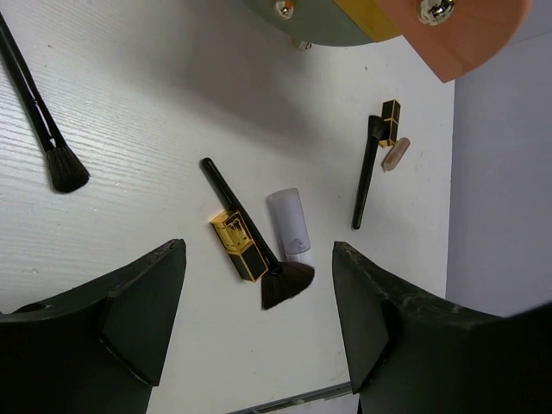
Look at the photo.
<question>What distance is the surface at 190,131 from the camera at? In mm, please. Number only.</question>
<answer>321</answer>
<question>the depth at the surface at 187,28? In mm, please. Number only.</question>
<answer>319</answer>
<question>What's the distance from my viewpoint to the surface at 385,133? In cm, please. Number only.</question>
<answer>54.8</answer>
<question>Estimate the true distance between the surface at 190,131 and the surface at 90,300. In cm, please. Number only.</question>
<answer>26.1</answer>
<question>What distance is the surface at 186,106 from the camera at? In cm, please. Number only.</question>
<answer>31.8</answer>
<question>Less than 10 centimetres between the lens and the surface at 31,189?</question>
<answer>no</answer>
